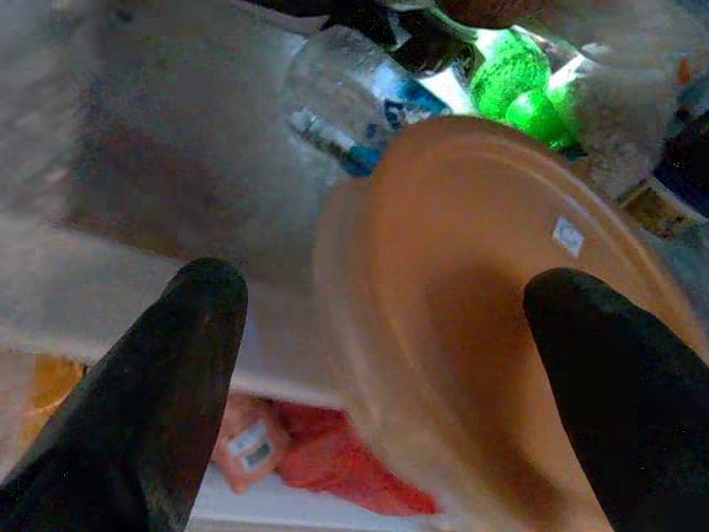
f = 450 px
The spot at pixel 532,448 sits 94 mm from the camera.
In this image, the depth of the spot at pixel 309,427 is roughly 305 mm.
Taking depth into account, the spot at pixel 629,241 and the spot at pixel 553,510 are 120 mm apart.
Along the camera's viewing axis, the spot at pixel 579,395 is 81 mm out.
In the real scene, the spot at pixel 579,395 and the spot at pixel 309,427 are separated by 250 mm, point to point.
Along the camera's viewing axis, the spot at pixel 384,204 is 113 mm out.
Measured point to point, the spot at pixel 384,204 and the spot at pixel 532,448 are 65 mm apart.
